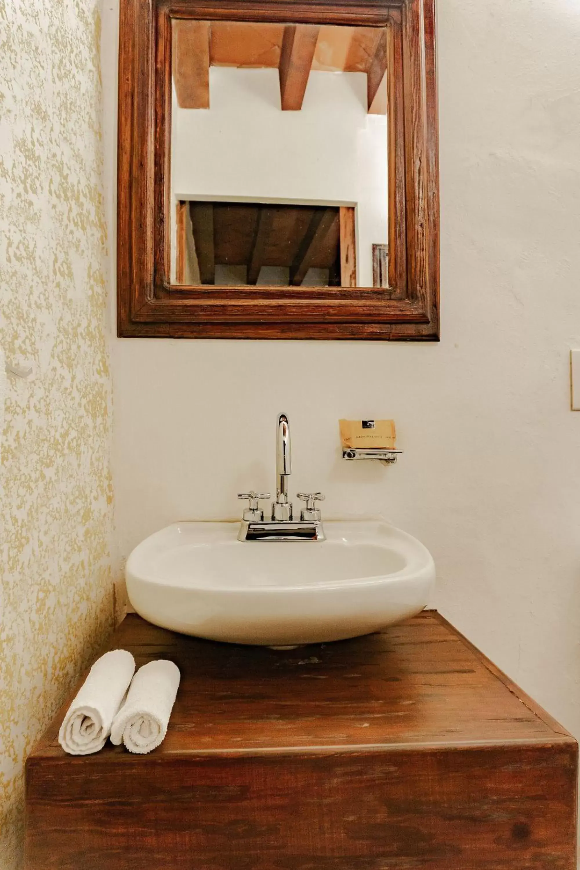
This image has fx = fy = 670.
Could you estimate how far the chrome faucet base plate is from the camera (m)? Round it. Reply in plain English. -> About 1.2 m from the camera.
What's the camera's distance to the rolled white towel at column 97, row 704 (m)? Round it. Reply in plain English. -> I'd say 0.9 m.
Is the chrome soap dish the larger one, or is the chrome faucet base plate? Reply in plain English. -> the chrome faucet base plate
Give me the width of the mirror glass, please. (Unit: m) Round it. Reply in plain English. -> It measures about 0.4 m.
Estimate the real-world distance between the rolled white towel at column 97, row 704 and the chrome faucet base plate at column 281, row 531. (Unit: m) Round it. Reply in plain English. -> approx 0.5 m
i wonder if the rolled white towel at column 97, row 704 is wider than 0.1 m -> no
